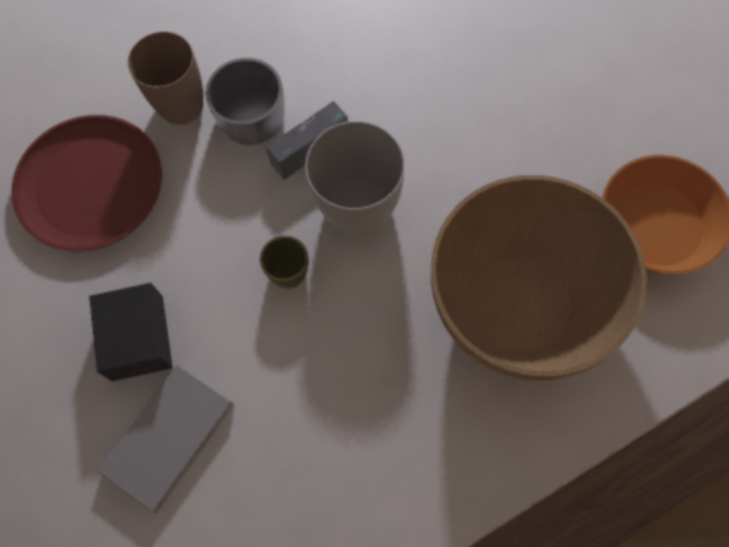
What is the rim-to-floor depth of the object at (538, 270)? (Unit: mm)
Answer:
89 mm
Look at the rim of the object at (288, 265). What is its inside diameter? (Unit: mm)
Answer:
41 mm
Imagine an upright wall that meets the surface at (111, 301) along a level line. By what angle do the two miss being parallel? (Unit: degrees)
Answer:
90°
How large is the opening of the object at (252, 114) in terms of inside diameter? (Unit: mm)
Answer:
72 mm
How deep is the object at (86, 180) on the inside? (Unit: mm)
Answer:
12 mm
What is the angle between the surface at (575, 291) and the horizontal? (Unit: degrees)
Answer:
44°
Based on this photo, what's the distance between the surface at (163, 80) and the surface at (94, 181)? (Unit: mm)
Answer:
131 mm
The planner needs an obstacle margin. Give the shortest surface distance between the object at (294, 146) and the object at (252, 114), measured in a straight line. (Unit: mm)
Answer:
21 mm
